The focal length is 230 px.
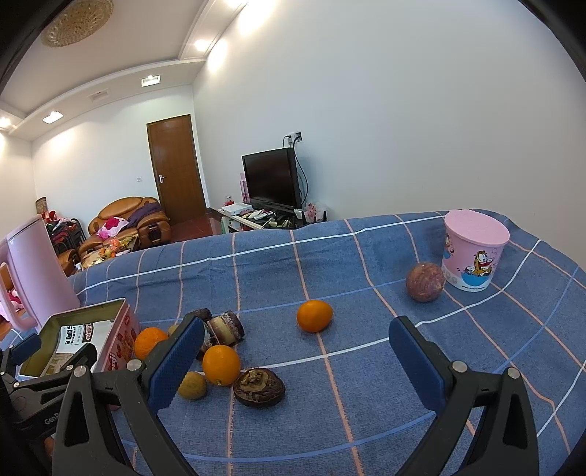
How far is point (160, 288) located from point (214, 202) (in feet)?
12.315

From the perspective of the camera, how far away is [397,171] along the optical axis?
3.305ft

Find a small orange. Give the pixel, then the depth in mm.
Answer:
[314,316], 223 mm

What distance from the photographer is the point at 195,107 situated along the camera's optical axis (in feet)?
10.628

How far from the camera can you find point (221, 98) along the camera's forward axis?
2.324 meters

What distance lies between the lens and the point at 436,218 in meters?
0.333

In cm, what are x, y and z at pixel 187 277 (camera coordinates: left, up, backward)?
(16.0, -3.8, -30.7)

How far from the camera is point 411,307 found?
0.236 meters

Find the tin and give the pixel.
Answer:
(117, 326)

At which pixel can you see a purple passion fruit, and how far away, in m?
[425, 281], 0.226 m

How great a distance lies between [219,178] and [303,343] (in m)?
3.399

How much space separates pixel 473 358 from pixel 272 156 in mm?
1699

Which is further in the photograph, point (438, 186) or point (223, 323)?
point (438, 186)

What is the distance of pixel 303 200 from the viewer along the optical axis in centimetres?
166.1

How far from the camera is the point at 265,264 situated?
1.032 ft

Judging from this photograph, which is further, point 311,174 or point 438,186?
point 311,174

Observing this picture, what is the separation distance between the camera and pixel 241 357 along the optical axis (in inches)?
8.12

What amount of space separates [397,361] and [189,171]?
14.540ft

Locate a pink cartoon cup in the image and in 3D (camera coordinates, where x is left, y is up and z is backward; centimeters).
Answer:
(474, 255), at (-22.0, -0.3, -21.1)

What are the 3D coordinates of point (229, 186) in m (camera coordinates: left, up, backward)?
(0.895, 0.906, -2.906)

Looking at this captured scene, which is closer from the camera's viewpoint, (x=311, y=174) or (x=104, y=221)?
(x=311, y=174)
